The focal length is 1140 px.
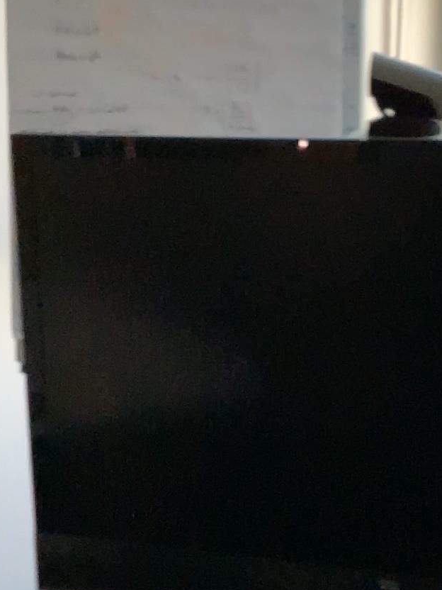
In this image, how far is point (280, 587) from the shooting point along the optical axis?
1.95 metres

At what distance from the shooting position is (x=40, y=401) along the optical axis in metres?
2.01

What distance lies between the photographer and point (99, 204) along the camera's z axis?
1.88m

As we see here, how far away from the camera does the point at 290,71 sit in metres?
2.30

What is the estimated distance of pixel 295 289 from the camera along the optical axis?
1831mm

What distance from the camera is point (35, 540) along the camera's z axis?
209 centimetres

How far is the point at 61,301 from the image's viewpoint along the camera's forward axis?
6.36 ft
